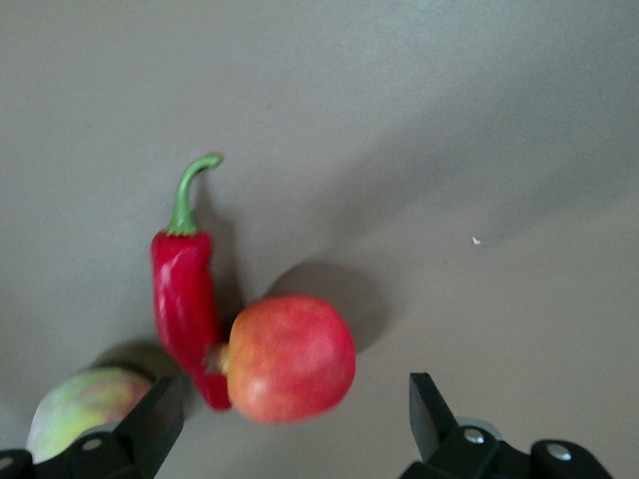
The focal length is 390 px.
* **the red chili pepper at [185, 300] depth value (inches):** 9
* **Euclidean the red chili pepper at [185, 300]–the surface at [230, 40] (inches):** 6
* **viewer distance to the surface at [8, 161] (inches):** 9
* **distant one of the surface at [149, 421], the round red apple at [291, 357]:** round red apple at [291, 357]
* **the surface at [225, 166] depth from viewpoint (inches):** 9
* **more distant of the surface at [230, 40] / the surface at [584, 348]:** surface at [584, 348]
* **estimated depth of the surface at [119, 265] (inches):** 10
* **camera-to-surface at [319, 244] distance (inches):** 10
